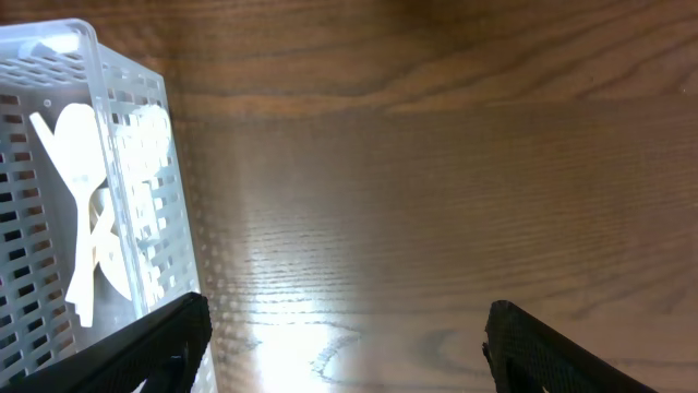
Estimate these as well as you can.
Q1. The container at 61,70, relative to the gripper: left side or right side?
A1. left

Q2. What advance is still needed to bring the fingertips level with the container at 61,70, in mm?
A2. 161 millimeters

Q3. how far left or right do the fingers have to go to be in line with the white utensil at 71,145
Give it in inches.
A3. 7.8 inches to the left

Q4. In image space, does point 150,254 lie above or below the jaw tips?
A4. above

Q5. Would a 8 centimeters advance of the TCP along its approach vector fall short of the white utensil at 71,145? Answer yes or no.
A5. yes

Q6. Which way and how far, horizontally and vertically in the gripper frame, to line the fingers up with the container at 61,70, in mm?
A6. 181 millimeters to the left / 51 millimeters up

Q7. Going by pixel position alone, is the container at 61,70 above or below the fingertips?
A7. above

